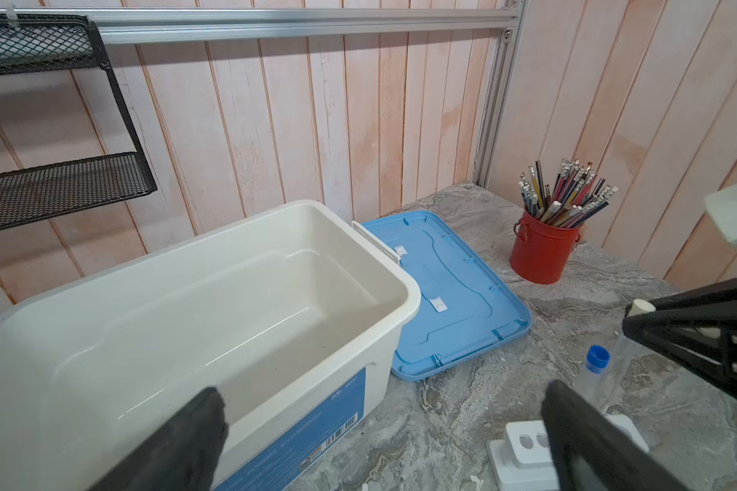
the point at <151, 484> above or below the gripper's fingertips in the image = Below.
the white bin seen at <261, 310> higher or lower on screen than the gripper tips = Higher.
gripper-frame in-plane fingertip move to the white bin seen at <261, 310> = Left by 16.6 cm, down by 23.0 cm.
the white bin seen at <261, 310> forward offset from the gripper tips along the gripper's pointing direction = 29.6 cm.
